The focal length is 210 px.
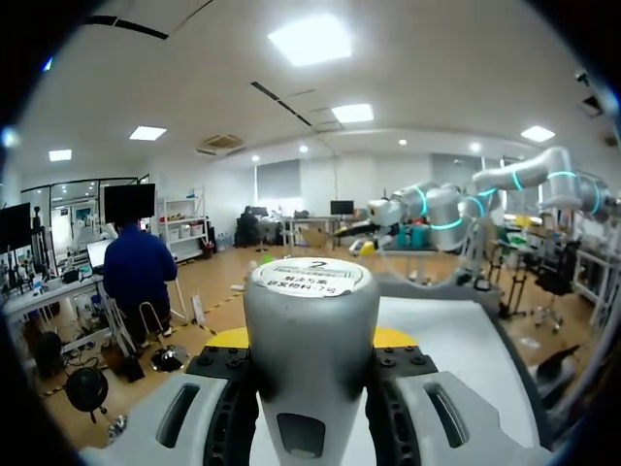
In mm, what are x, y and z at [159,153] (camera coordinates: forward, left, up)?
(3371, 3557, 1976)

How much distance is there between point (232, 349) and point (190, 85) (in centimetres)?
274.3

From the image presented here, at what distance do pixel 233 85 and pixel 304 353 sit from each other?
274.3 centimetres

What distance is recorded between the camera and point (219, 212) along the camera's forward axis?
503.6 cm

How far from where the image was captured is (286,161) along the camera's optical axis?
212.71 inches

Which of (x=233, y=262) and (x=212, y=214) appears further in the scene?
(x=212, y=214)

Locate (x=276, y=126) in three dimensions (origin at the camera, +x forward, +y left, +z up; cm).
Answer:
(331.1, 72.6, 208.7)

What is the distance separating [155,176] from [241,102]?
2.89 metres

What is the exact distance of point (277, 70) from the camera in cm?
162.9

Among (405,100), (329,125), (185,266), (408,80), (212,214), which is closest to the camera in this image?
(408,80)

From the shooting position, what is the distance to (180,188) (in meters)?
4.00

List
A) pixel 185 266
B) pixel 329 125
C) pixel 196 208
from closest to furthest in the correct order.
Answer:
1. pixel 329 125
2. pixel 185 266
3. pixel 196 208

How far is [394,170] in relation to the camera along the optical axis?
469.7cm

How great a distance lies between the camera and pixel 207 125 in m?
2.74

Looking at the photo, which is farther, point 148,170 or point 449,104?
point 148,170

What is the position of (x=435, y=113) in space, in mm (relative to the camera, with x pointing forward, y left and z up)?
(2459, -1950, 2081)

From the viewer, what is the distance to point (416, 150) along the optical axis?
14.273 feet

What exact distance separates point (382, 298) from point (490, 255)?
2.39 meters

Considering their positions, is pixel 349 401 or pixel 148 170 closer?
pixel 349 401

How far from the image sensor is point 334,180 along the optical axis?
5.18 m

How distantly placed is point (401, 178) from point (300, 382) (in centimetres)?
533.5

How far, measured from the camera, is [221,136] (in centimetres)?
337.5

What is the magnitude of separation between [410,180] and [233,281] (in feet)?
14.91
